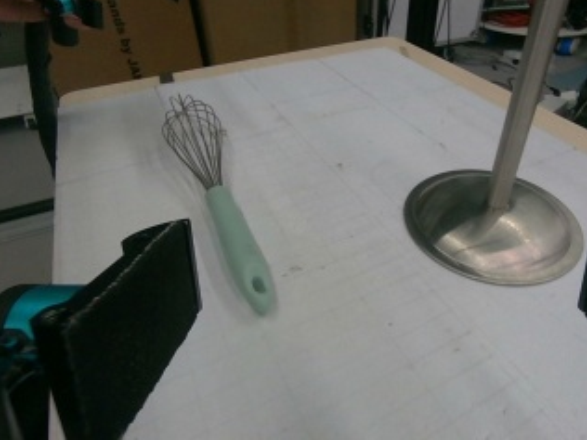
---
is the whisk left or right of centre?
left
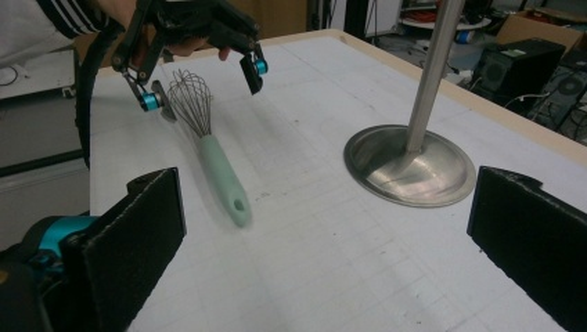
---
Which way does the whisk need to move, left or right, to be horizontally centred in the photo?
right
